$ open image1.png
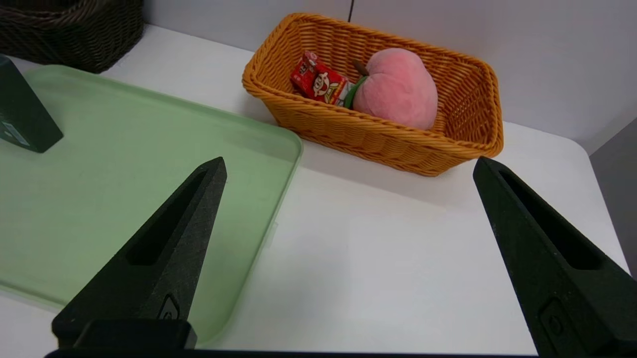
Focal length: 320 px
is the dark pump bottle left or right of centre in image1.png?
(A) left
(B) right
(A) left
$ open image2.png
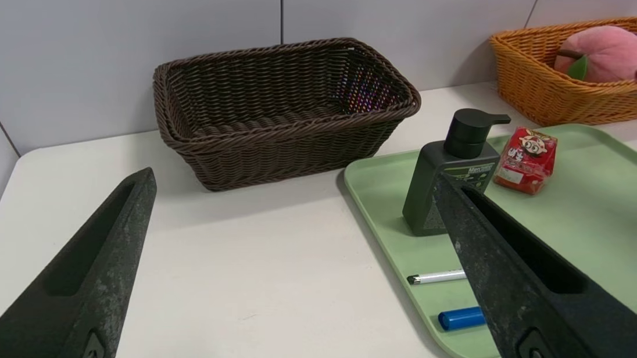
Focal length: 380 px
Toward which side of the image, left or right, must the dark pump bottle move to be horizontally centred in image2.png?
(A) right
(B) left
(B) left
